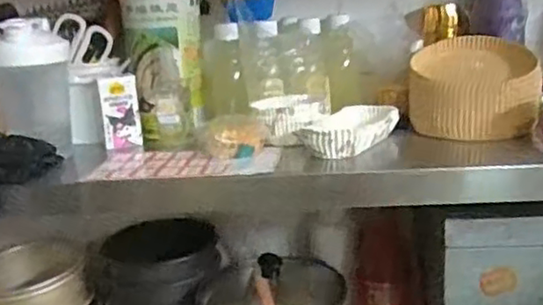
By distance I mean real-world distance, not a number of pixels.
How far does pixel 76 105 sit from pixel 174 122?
12.1 centimetres

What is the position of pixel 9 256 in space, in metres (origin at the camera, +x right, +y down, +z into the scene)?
(-0.382, 0.151, 0.985)

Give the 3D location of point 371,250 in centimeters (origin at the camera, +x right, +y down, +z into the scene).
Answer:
(13.2, 12.9, 89.0)

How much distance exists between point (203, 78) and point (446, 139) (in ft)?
1.06

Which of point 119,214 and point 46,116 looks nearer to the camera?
point 46,116

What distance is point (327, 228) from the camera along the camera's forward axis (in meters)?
0.94

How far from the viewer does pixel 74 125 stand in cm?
83.0

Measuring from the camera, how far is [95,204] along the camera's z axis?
3.354 feet

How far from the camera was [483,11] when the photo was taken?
2.802 feet

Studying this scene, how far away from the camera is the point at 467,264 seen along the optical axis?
0.74 metres

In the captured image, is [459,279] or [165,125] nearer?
[459,279]

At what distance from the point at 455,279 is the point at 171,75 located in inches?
16.42

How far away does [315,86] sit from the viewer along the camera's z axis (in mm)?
842

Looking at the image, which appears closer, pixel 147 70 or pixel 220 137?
pixel 220 137

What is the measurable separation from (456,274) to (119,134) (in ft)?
1.42

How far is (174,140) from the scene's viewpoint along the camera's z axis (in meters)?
0.86

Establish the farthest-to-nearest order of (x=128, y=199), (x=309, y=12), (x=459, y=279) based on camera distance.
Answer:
(x=128, y=199) > (x=309, y=12) > (x=459, y=279)

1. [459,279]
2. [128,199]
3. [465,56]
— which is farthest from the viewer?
[128,199]

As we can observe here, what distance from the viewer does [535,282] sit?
0.74 meters

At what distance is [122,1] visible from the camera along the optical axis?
851 mm

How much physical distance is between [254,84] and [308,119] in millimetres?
92

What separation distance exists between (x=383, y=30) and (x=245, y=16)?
18.5 cm

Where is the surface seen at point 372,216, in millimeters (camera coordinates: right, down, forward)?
(132, 84, 886)
